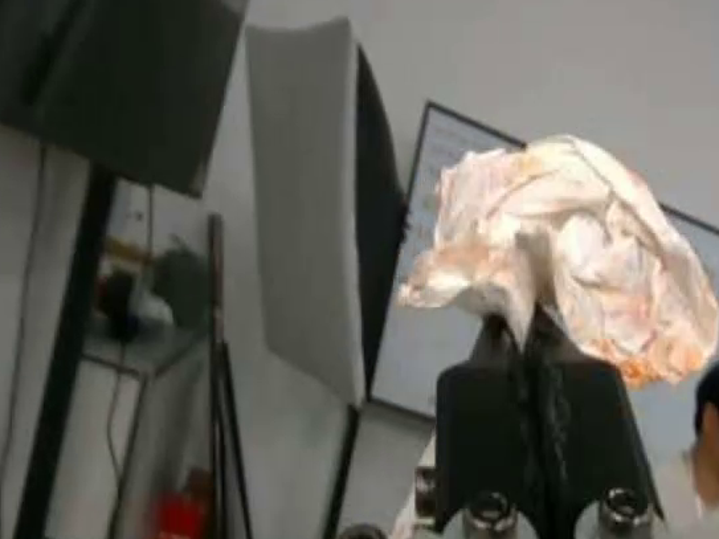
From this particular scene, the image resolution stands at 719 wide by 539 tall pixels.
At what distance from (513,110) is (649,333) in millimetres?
2651

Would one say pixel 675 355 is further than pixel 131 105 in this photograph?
No

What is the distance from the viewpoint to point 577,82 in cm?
265.4

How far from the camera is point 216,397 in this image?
2.550 m

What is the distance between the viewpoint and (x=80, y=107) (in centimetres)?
89.8

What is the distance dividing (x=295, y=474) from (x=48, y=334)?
1.650 metres

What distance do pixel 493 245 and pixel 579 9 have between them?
2.770m

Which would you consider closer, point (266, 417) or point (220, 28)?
point (220, 28)

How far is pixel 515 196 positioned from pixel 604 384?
0.041m

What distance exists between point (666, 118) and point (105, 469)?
91.21 inches

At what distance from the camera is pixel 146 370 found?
73.54 inches

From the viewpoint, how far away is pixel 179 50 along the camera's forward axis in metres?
1.222

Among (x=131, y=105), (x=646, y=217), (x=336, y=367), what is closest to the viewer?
(x=646, y=217)

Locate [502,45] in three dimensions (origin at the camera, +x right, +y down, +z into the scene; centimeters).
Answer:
(59.2, -68.7, 266.1)

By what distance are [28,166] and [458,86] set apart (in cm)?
184.1

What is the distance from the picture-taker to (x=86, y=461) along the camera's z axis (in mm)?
1693

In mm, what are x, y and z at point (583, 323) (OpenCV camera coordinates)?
(47, 8, 132)

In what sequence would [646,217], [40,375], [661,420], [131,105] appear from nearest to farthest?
[646,217]
[131,105]
[40,375]
[661,420]

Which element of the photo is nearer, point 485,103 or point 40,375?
point 40,375

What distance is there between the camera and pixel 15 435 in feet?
4.229

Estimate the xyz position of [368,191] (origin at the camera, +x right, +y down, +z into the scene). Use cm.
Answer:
(2.8, -13.7, 156.7)

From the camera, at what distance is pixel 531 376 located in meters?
0.121

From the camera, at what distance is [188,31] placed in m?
1.251
